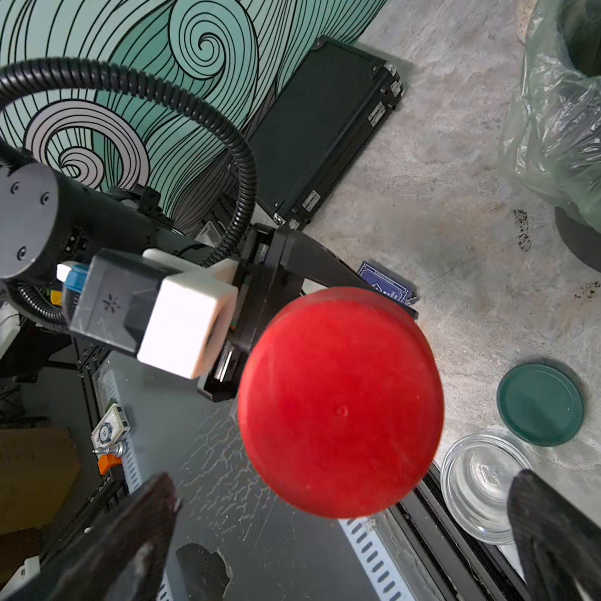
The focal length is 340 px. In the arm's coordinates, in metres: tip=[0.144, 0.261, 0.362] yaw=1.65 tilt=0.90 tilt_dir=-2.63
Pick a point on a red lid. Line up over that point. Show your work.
Red lid: at (340, 391)
Spot straight below the gripper: (338, 488)
Error right in the image ~ 0.005 m
Error up in the image ~ 0.025 m
Image right, in the arm's axes = (cos(yaw), sin(yaw)) = (cos(1.65), sin(1.65)) = (-0.079, 0.997)
Image up, in the arm's axes = (-sin(yaw), cos(yaw)) = (-0.997, -0.079)
Move = error right * image right + error up * image up = 0.005 * (-0.079, 0.997) + 0.025 * (-0.997, -0.079) = (-0.025, 0.003) m
New position = tip + move = (0.144, 0.261) + (-0.025, 0.003) = (0.119, 0.264) m
Length of the move = sqrt((-0.025)**2 + 0.003**2) = 0.025 m
Already lined up (within 0.02 m)? 0.025 >= 0.02, so no
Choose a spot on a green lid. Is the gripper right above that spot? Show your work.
Green lid: at (537, 395)
Spot straight below the gripper: (338, 488)
Error right in the image ~ 0.065 m
Error up in the image ~ 0.043 m
Image right, in the arm's axes = (cos(yaw), sin(yaw)) = (cos(1.65), sin(1.65)) = (-0.079, 0.997)
Image up, in the arm's axes = (-sin(yaw), cos(yaw)) = (-0.997, -0.079)
Move = error right * image right + error up * image up = 0.065 * (-0.079, 0.997) + 0.043 * (-0.997, -0.079) = (-0.048, 0.061) m
New position = tip + move = (0.144, 0.261) + (-0.048, 0.061) = (0.096, 0.322) m
Length of the move = sqrt((-0.048)**2 + 0.061**2) = 0.078 m
Lined up (within 0.02 m)? 0.078 >= 0.02, so no
